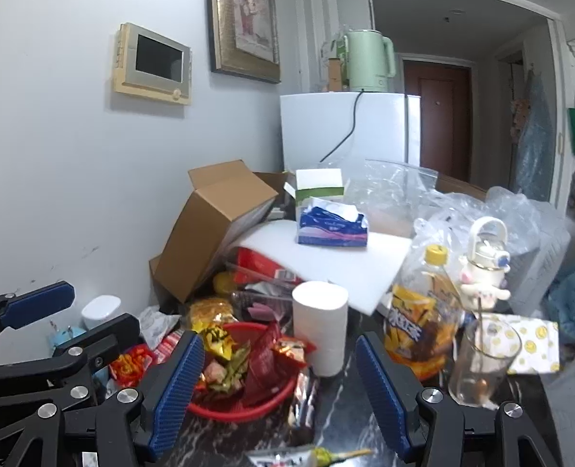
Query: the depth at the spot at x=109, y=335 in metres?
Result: 0.117 m
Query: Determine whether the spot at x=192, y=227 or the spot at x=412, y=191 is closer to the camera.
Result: The spot at x=192, y=227
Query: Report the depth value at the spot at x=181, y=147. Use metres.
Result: 0.656 m
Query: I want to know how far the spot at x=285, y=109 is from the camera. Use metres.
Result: 1.030 m
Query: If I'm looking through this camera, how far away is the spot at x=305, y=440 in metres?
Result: 0.266 m
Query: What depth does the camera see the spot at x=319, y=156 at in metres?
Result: 1.042 m
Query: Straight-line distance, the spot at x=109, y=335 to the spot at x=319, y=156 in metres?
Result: 1.002 m
